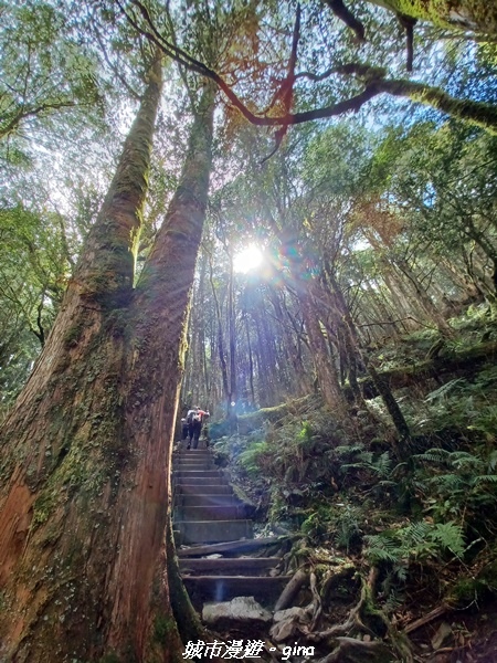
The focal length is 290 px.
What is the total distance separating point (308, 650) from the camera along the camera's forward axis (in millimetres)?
2287

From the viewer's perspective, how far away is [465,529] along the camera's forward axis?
262 cm

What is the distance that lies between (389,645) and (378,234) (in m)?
12.9

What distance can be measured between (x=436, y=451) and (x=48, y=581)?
426cm

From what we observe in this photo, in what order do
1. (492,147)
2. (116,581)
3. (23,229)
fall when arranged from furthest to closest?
(23,229) > (492,147) > (116,581)

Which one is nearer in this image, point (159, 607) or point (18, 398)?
point (159, 607)

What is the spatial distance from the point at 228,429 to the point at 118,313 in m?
9.48

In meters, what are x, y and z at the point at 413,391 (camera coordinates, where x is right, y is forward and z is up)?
(3.38, 5.85, -1.23)

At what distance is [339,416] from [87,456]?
17.1ft

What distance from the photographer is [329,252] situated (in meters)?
6.92

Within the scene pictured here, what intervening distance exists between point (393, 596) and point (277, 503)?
240 centimetres

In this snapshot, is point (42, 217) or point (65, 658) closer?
point (65, 658)

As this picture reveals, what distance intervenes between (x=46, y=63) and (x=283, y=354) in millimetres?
14867

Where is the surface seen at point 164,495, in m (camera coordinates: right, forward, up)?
(-0.51, 1.72, -0.99)

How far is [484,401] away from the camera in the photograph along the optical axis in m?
4.34

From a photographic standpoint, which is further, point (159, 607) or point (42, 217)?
point (42, 217)

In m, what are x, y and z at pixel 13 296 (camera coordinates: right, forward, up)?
(-9.07, 11.06, 1.34)

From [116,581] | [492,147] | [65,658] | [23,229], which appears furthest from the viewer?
[23,229]

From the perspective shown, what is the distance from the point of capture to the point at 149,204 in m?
8.60

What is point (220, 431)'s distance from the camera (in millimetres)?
10922

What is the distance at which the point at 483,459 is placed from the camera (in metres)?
3.23

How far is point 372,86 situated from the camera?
3.68 metres

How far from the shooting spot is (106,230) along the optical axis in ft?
8.25
